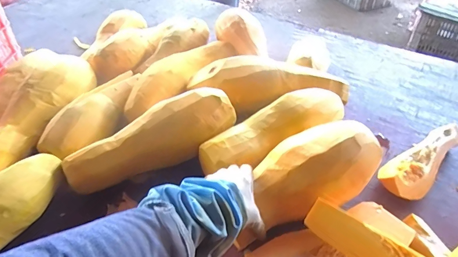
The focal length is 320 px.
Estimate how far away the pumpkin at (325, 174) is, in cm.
56.6
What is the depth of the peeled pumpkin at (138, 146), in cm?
67.4
